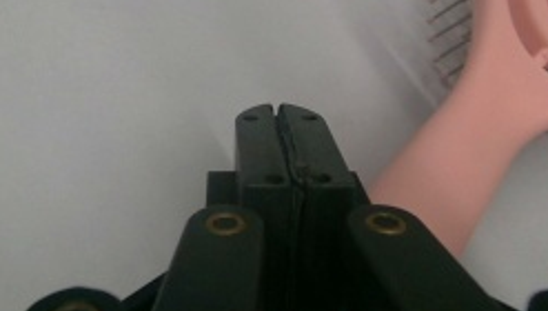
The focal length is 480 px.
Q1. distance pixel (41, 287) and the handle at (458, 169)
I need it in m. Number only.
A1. 0.095

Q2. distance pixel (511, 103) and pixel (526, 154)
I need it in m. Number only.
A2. 0.035

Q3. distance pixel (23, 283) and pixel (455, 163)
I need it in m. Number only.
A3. 0.099

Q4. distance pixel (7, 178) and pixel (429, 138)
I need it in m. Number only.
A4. 0.099

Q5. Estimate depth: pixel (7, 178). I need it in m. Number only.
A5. 0.116

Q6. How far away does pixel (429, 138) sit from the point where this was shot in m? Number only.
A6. 0.097

